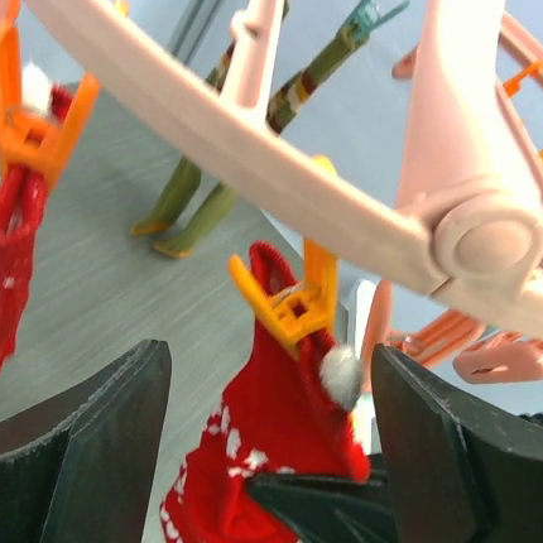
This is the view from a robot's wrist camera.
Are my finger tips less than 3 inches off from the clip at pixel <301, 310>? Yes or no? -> Yes
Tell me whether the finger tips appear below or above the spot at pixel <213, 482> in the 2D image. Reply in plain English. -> In the 2D image, the finger tips are above the spot at pixel <213, 482>.
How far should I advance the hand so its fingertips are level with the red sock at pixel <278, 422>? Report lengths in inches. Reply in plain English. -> Approx. 0.4 inches.
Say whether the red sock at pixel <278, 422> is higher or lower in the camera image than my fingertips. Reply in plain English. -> The red sock at pixel <278, 422> is lower in the camera image.
